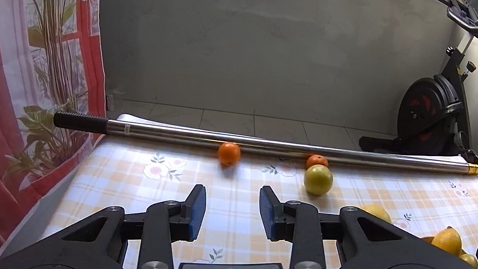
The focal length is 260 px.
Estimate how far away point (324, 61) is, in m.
1.35
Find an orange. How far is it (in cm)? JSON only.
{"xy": [229, 151], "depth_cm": 41.1}
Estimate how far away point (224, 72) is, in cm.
142.6
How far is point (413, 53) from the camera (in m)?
1.26
